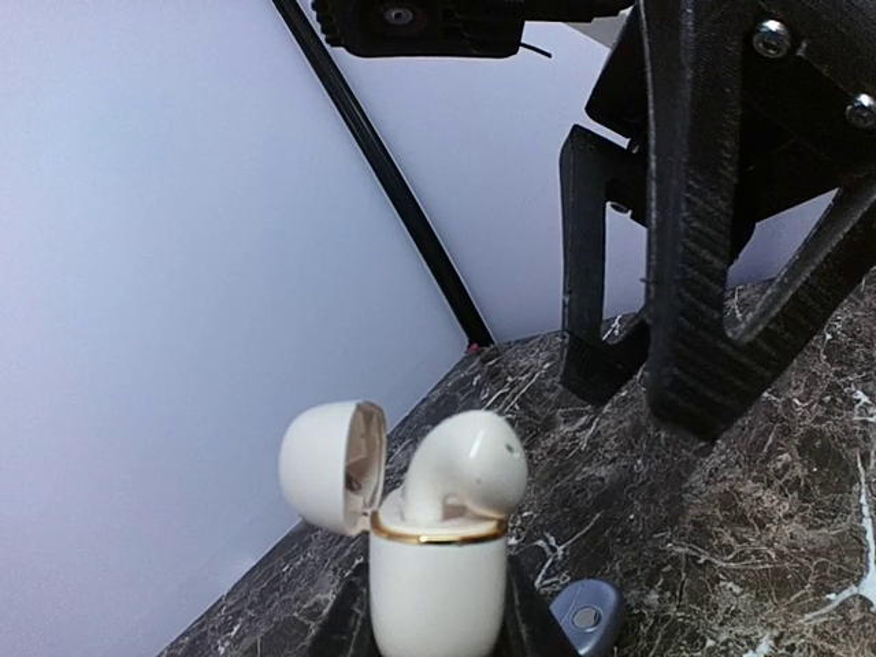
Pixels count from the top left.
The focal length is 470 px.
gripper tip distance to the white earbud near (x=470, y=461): 5 cm
